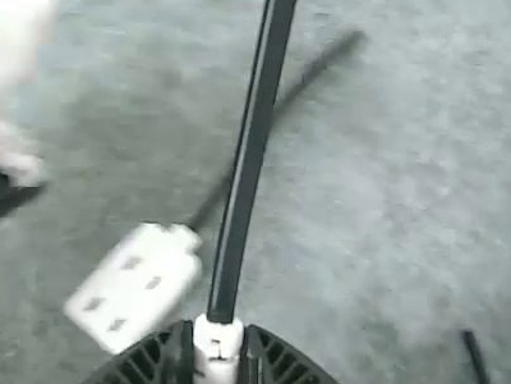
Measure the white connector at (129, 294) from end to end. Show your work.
Real size ≈ 6.2 cm
Endpoints: (92, 337), (187, 228)
Apparent size = √((187 - 92)² + (337 - 228)²) = 145 px
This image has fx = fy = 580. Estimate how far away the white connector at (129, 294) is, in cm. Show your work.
Distance = focal length × real size / apparent size = 580 × 6.2 / 145 = 24.8 cm
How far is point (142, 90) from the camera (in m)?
0.273
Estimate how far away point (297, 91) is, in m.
0.273
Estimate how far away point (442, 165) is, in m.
0.267
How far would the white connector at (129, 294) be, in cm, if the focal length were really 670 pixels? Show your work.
Distance = focal length × real size / apparent size = 670 × 6.2 / 145 = 28.6 cm
